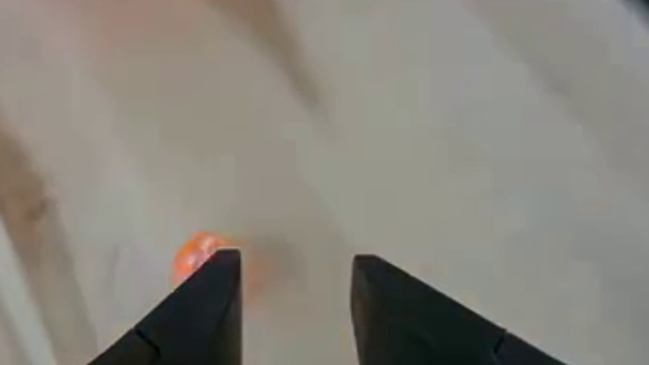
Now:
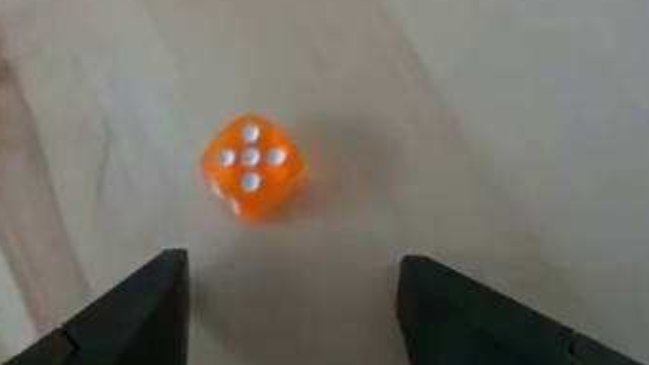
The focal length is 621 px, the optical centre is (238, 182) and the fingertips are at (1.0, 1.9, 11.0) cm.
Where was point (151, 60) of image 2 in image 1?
[143, 197]
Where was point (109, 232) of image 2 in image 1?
[116, 317]
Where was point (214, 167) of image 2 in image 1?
[181, 266]
